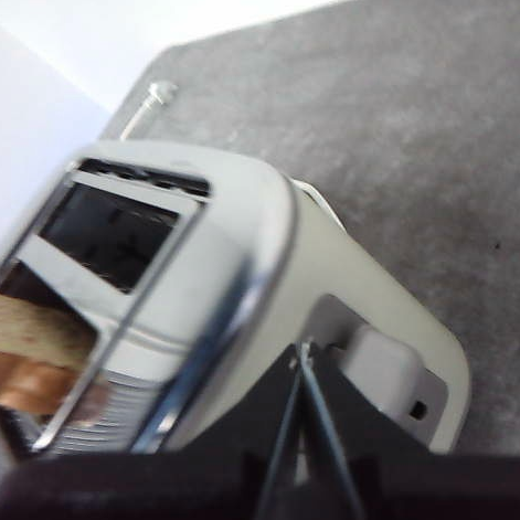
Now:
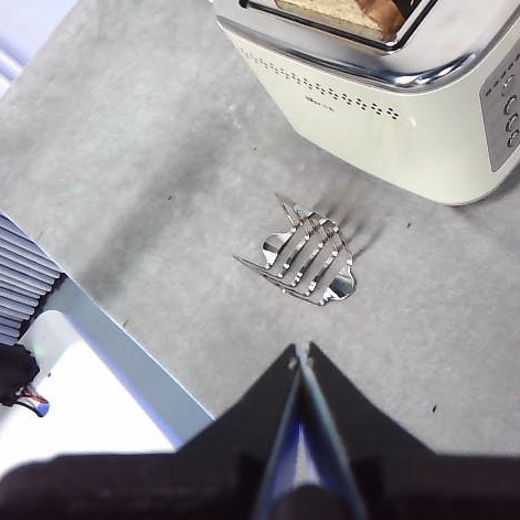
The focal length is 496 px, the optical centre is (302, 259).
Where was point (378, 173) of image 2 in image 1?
hidden
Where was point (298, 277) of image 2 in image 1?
out of view
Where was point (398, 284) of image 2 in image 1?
out of view
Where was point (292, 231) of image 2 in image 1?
out of view
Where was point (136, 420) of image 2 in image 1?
out of view
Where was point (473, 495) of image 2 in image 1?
on the gripper
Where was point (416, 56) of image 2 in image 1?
hidden
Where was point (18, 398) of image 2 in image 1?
out of view
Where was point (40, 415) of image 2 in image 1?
out of view
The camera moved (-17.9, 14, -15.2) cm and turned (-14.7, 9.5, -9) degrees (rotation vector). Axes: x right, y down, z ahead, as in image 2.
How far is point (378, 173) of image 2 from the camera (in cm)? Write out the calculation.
In image 1: hidden, so can't triangulate
Estimated depth ≈ 46.9 cm
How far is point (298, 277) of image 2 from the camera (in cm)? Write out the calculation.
In image 1: out of view, so can't triangulate
Estimated depth ≈ 49.2 cm
